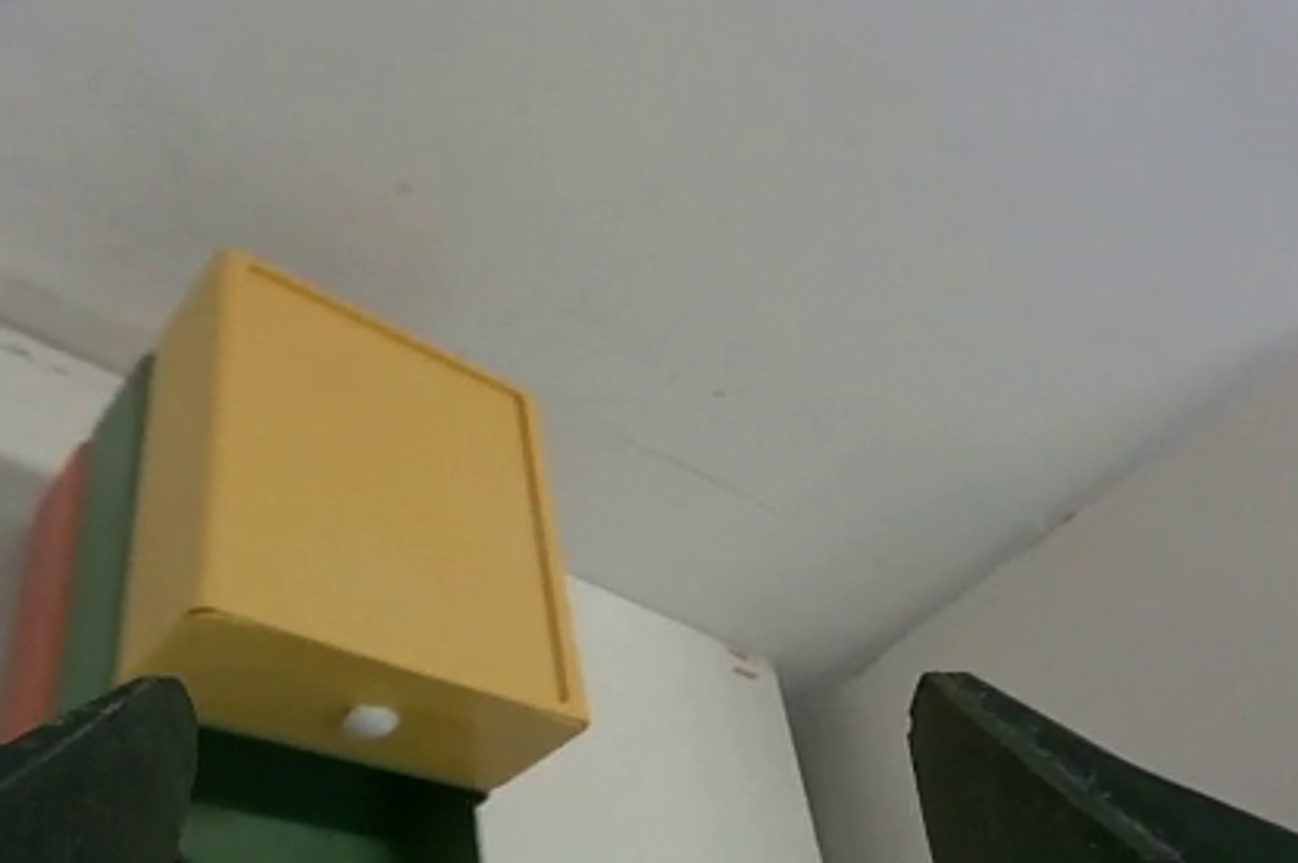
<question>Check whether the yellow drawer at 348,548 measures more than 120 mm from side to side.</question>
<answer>Yes.</answer>
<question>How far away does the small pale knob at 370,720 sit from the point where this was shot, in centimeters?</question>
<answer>50.2 cm.</answer>
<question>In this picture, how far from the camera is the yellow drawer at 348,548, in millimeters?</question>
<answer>503 mm.</answer>
